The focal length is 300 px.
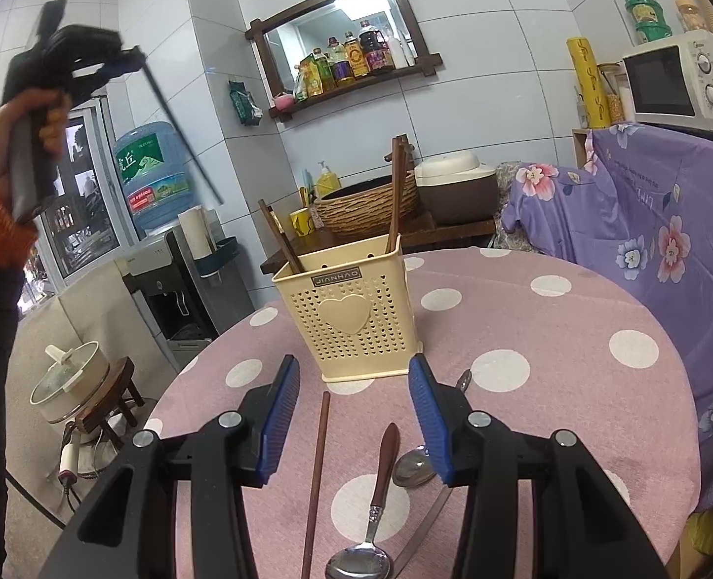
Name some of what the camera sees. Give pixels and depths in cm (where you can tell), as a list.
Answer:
- purple flowered cloth (651, 212)
- stool (106, 399): 45.5 cm
- wooden-handled spoon (379, 498): 21.1 cm
- cream perforated utensil holder (354, 305): 32.0 cm
- pink dotted table (552, 360): 28.5 cm
- metal spoon (412, 468): 22.9 cm

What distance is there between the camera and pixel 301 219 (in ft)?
4.047

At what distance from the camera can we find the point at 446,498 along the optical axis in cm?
19.6

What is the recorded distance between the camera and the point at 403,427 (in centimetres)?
28.2

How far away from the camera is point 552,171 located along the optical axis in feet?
2.155

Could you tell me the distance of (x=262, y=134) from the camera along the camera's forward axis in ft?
3.713

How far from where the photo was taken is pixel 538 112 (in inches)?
36.11

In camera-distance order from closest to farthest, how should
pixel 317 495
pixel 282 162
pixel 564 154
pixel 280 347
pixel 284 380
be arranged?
1. pixel 284 380
2. pixel 317 495
3. pixel 280 347
4. pixel 564 154
5. pixel 282 162

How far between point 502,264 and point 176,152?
1120mm

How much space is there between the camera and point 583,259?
0.630 metres

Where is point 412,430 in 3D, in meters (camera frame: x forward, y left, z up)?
(0.276, -0.055, -0.140)

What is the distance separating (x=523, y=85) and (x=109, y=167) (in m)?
1.747

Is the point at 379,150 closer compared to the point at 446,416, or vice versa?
the point at 446,416

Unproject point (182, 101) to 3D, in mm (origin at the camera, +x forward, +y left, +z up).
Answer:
(866, 673, 724)

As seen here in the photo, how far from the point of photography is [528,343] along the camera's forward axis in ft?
1.065

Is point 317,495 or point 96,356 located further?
point 96,356

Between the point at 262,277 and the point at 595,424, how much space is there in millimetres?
1142

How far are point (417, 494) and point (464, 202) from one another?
713mm
